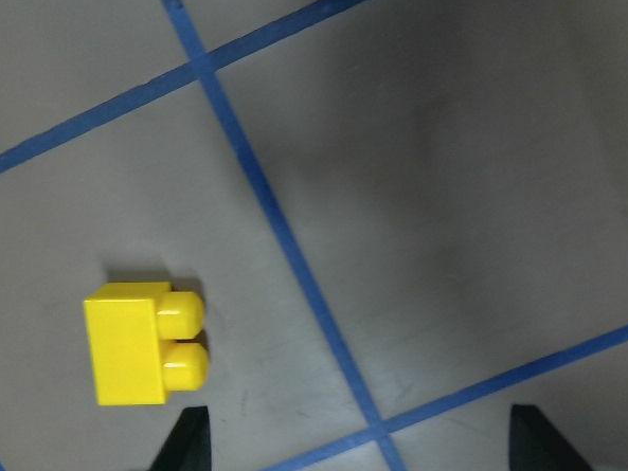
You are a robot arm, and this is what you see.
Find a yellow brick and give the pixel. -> (x=141, y=345)
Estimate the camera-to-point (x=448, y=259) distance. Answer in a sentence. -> Point (x=448, y=259) has a depth from the camera of 11.1 in.
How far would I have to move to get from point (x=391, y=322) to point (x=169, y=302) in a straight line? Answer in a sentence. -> The 3D distance between point (x=391, y=322) and point (x=169, y=302) comes to 5.0 in.
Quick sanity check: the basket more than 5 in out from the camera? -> I can't find the basket in this picture.
